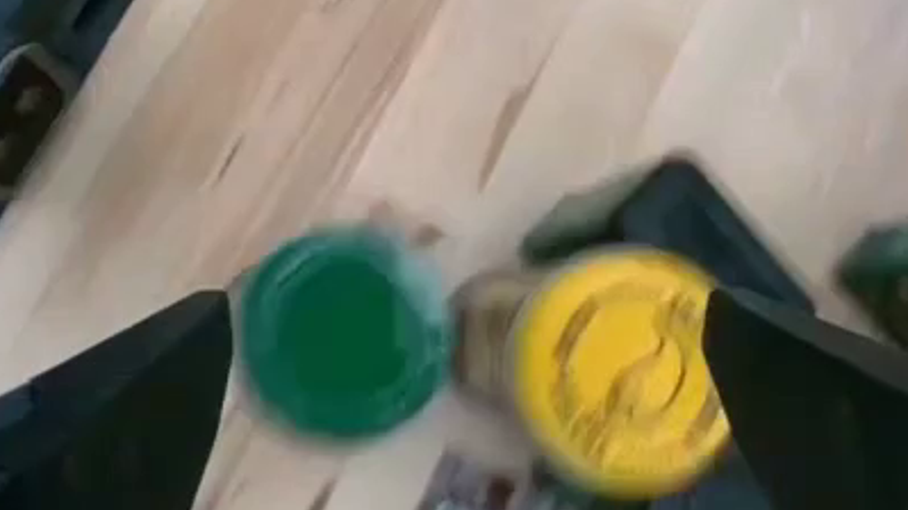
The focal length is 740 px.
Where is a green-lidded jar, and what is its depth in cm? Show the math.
Pixel: (342, 303)
Endpoints: (345, 228), (345, 438)
Apparent size = 438 - 228 = 210 px
Physical size ~ 4.0 cm
Distance = focal length * physical size / apparent size = 740 * 4.0 / 210 = 14.1 cm
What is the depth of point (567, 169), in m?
0.26
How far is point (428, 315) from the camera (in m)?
0.14
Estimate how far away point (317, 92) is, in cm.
25.4
